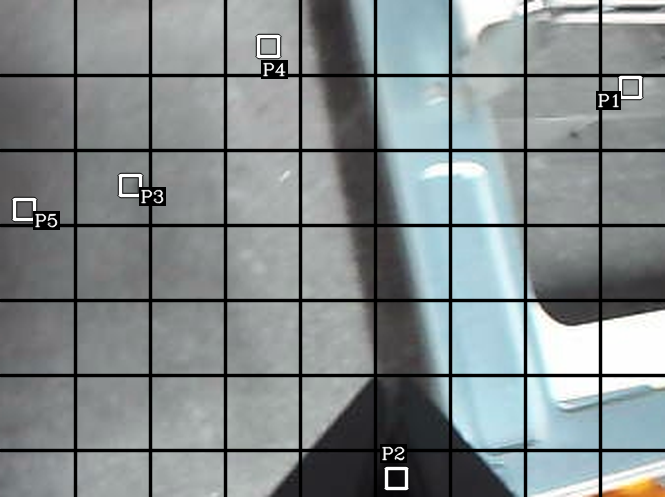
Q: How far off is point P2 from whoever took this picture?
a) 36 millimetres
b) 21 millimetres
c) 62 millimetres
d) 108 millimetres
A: d
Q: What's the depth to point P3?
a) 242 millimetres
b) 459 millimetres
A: a
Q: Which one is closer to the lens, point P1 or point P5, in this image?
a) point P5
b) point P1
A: a
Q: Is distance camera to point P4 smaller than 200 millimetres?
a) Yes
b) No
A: b
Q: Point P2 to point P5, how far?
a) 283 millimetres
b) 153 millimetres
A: b
